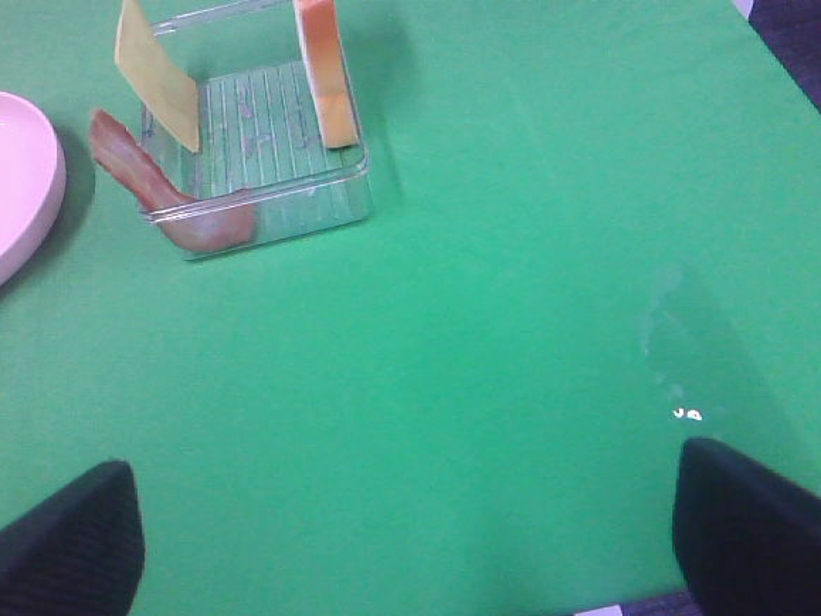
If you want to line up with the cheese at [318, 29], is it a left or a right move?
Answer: left
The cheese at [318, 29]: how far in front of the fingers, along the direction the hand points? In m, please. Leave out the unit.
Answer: 0.320
